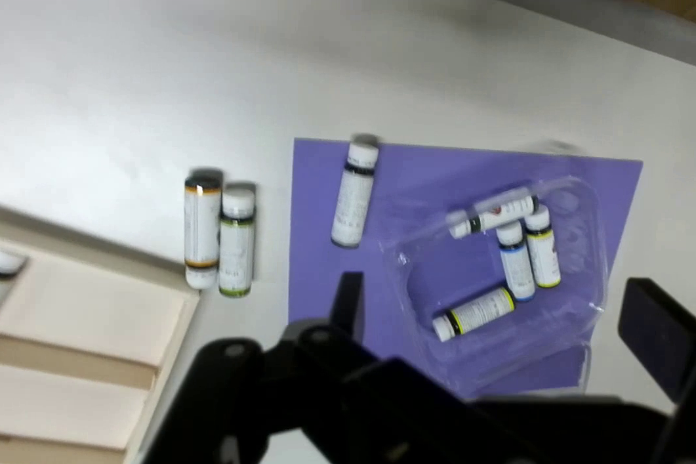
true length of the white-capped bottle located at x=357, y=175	9.2 centimeters
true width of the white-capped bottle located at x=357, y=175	2.4 centimeters
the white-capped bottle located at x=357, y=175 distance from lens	36.6 centimeters
